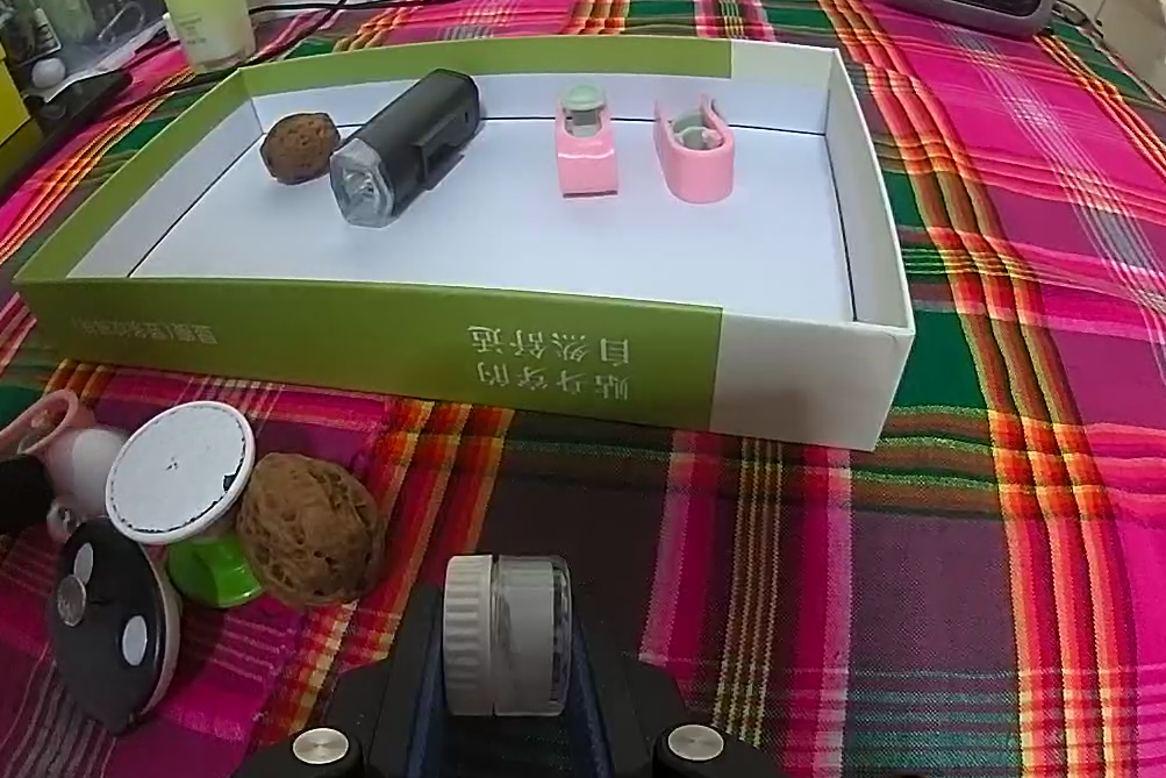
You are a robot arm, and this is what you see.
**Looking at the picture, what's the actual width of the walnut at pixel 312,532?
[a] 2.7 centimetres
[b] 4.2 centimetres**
a

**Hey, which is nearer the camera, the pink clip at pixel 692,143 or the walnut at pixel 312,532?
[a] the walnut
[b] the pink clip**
a

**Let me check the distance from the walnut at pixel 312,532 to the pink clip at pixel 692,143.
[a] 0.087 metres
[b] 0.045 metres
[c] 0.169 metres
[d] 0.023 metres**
c

